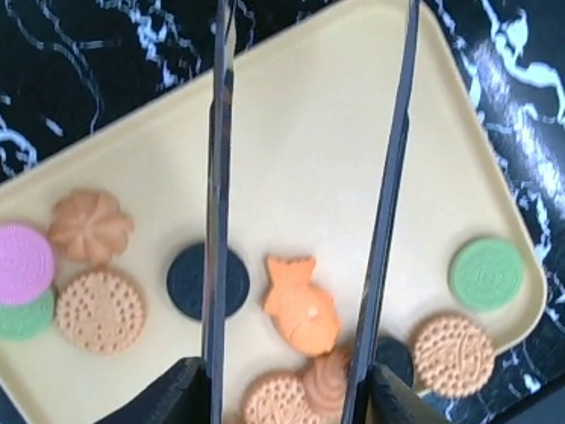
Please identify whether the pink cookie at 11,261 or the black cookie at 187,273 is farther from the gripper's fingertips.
The pink cookie
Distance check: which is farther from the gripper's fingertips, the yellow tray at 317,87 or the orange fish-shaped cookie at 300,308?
The yellow tray
